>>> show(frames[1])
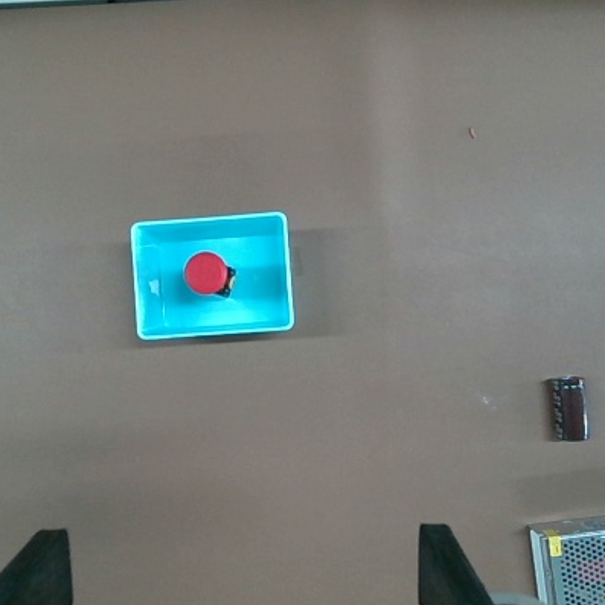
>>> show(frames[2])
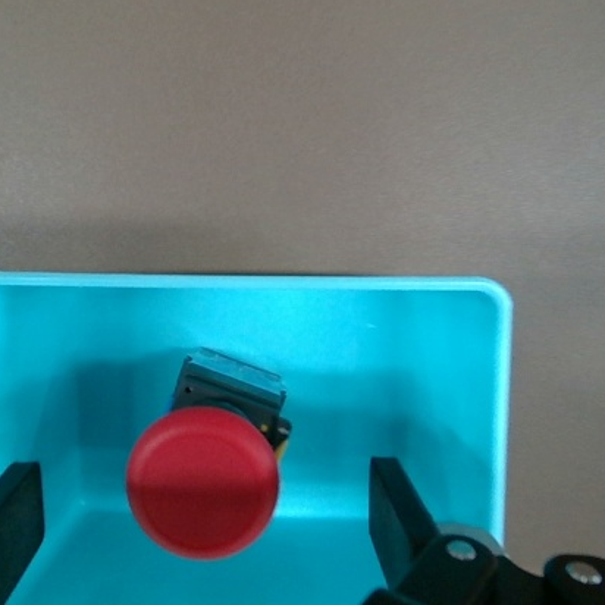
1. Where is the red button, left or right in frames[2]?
Left.
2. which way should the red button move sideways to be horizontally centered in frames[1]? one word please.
Right.
